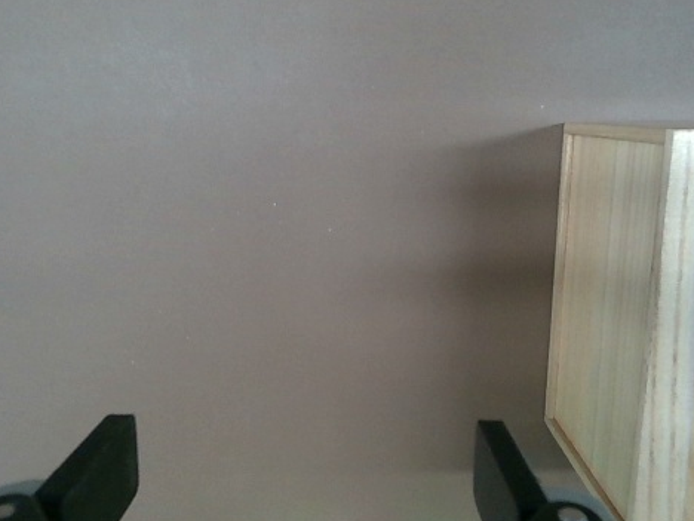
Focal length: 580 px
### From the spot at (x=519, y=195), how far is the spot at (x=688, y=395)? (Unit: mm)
about 257 millimetres

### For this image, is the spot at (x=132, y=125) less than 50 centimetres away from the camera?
no

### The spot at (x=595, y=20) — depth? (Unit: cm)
about 57.4 centimetres

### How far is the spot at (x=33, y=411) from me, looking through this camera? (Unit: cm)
about 68.8 centimetres

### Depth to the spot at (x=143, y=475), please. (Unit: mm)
about 708 millimetres

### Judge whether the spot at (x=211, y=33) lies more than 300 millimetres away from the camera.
yes

